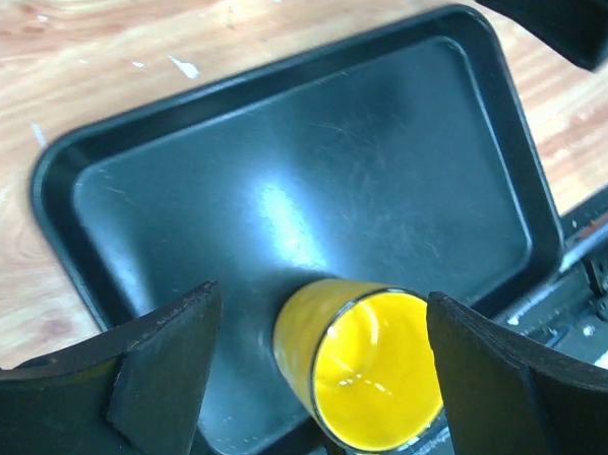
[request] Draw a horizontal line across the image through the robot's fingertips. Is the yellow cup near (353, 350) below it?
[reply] yes
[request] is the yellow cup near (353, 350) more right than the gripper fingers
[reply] yes
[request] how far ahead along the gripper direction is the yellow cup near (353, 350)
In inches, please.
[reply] approximately 1.6 inches
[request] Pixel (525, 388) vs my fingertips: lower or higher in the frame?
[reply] lower
